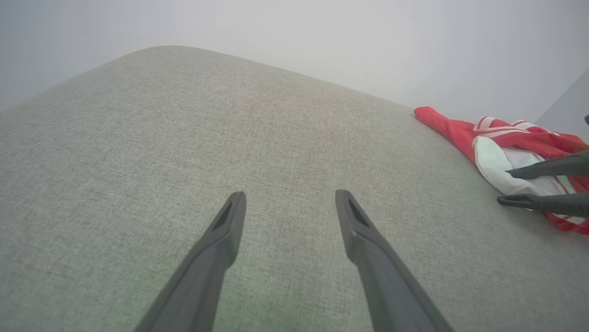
### Which is the far one, the point at column 368, row 180 or the garment near column 497, row 157? Answer in a sentence.
The garment near column 497, row 157, it's more distant.

### I want to know how far the point at column 449, row 205 is from the camera. Tell me briefly.
About 0.211 m from the camera.

### how far the point at column 80, row 217 from the garment near column 497, row 157
Tell me briefly.
0.389 m

### Distance of the point at column 383, row 246 from the lens? Tell me briefly.
Somewhere near 0.071 m.

### The point at column 80, row 217 is how far from the camera? Answer in a sentence.
It's 0.145 m away.

### So how far away from us is the point at column 308, row 180 in this picture? Answer in a sentence.
I'd estimate 0.199 m.

